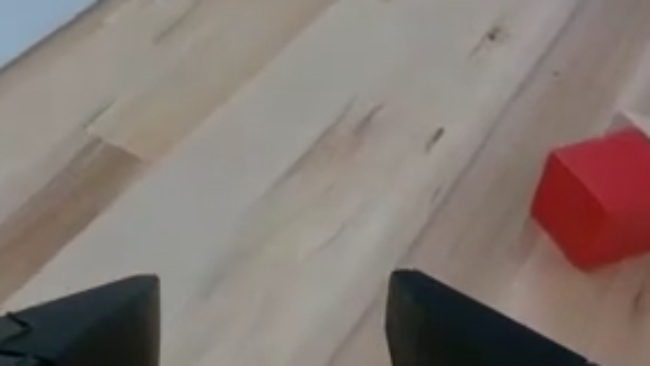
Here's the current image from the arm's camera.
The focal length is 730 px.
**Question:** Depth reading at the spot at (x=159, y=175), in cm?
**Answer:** Approximately 27.4 cm.

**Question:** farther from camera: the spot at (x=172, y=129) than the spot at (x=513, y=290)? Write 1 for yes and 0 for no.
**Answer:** 1

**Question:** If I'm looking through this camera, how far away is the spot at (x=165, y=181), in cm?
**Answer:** 27.2 cm.

